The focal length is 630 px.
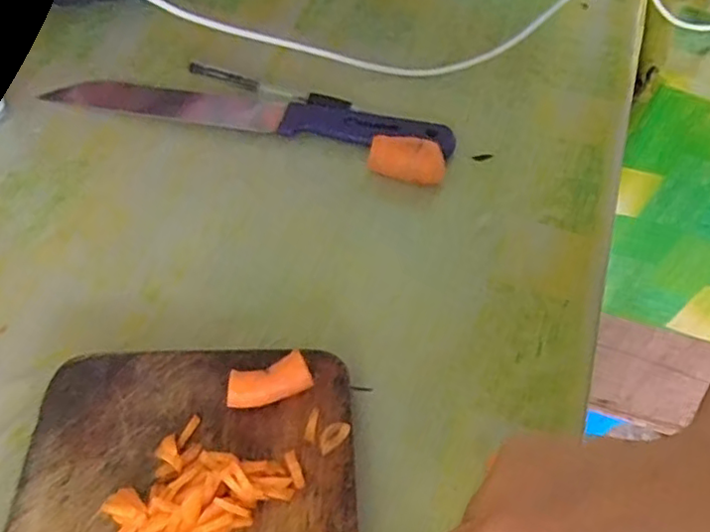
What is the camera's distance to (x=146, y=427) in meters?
0.269

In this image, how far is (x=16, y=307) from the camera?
0.316 metres

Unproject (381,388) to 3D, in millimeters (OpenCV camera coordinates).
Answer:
(13, 59, 301)

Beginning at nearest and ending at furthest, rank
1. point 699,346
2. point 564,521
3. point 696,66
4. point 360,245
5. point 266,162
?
1. point 564,521
2. point 360,245
3. point 266,162
4. point 696,66
5. point 699,346

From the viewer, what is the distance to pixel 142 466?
10.19 inches

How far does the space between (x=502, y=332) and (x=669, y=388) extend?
59.5 cm

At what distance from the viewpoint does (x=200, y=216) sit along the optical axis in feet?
1.192

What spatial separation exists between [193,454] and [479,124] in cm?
28.2

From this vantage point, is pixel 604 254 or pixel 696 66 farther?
pixel 696 66

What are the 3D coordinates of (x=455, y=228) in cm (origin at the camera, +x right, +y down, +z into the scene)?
(5.9, -2.2, 36.7)

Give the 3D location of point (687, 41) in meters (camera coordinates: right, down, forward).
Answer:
(0.283, -0.191, 0.533)

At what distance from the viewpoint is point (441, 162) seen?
0.378m

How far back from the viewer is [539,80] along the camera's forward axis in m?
0.456

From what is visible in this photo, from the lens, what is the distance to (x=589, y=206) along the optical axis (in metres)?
0.376

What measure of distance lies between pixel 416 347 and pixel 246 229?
4.70 inches

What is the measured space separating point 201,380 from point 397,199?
6.39 inches

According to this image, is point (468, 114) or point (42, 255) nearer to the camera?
point (42, 255)

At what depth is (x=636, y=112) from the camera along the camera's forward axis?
529 millimetres

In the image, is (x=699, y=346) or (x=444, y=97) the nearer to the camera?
(x=444, y=97)

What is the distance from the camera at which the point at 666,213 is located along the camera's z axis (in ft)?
1.922

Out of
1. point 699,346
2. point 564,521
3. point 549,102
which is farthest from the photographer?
point 699,346

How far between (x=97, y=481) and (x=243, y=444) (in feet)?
0.196

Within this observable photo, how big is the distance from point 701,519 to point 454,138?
27.4 centimetres
